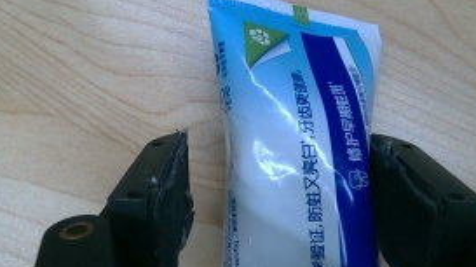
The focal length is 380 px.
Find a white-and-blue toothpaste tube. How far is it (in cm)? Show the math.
Location: (295, 53)
Edge pixels: (228, 170), (366, 168)
Apparent span = sqrt((366 - 228)^2 + (170 - 168)^2) = 138 px
Real span ≈ 3.4 cm
Depth = focal length * real span / apparent span = 380 * 3.4 / 138 = 9.4 cm
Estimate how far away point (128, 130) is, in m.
0.124
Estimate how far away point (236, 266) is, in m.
0.095
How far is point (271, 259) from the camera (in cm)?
9.1
